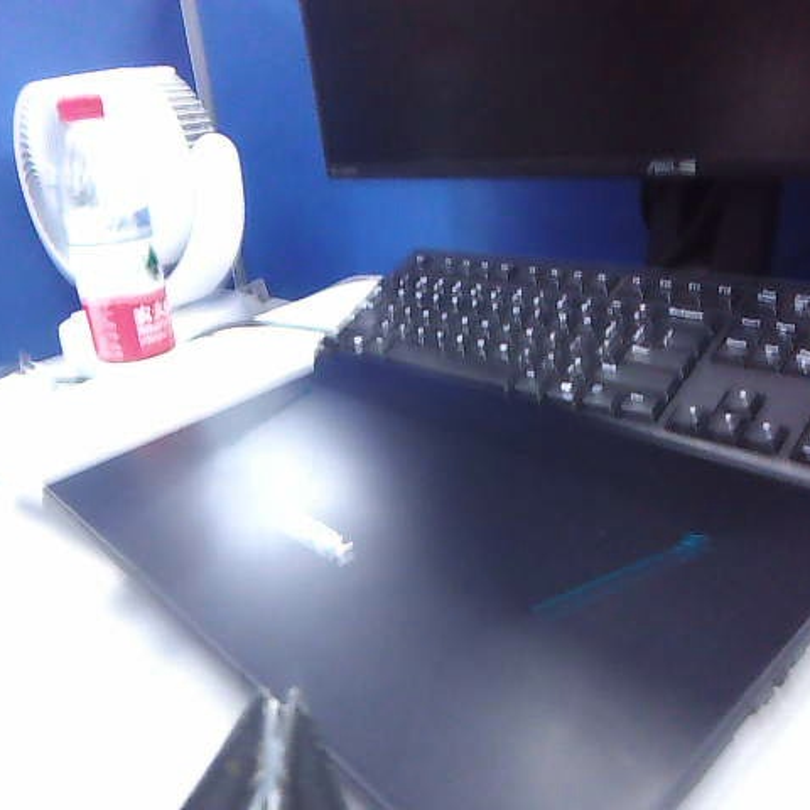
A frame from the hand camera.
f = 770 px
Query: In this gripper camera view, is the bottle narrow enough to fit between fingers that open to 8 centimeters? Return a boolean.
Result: True
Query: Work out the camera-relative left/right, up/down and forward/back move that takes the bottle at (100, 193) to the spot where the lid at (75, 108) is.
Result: Left: 1.5 centimeters, up: 5.6 centimeters and back: 0.8 centimeters.
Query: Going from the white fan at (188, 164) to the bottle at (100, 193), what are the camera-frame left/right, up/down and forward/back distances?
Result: Left: 1.9 centimeters, down: 8.5 centimeters and back: 20.7 centimeters.
